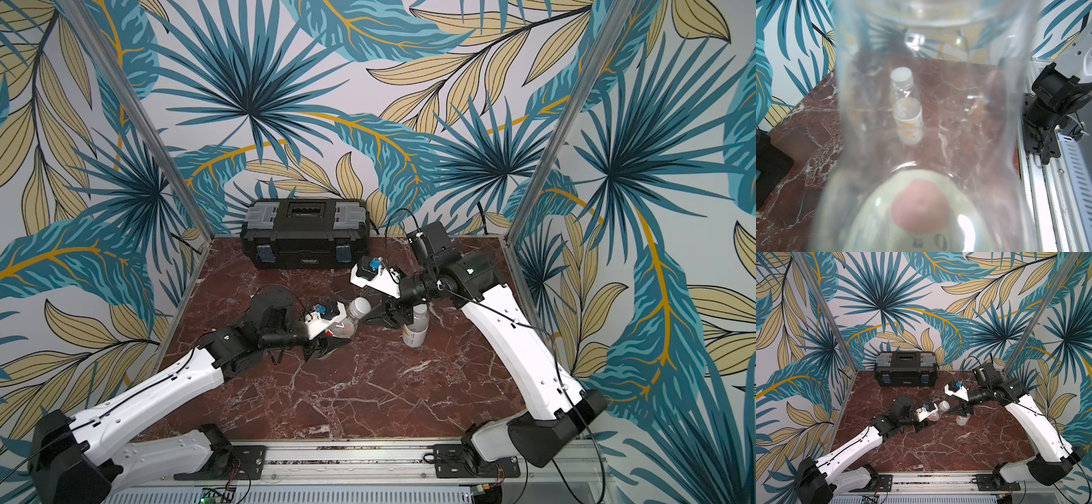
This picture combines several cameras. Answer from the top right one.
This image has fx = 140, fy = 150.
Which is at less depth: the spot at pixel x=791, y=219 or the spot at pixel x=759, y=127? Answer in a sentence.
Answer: It looks like the spot at pixel x=791, y=219 is nearer.
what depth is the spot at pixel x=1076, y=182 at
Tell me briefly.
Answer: Depth: 32.1 cm.
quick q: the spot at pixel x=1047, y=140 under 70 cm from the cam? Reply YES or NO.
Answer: YES
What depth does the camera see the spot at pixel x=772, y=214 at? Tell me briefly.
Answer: Maybe 29.4 cm.
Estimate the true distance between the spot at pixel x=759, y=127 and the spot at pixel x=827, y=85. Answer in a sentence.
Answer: I'd say 24.0 cm.
